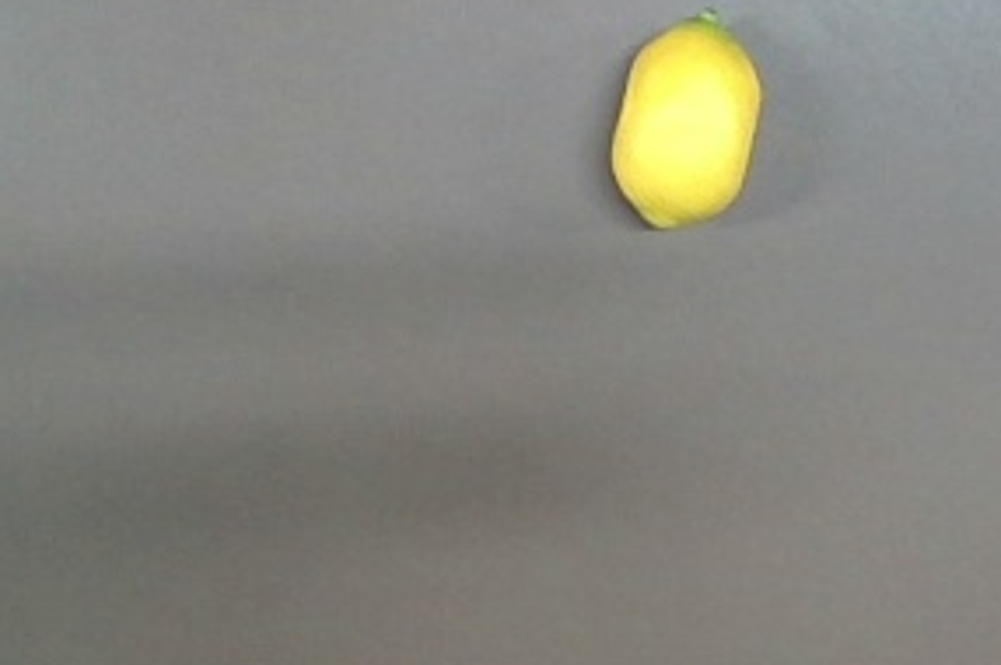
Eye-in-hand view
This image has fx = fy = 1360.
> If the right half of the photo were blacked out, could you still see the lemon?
no
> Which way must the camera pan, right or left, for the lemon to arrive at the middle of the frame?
right
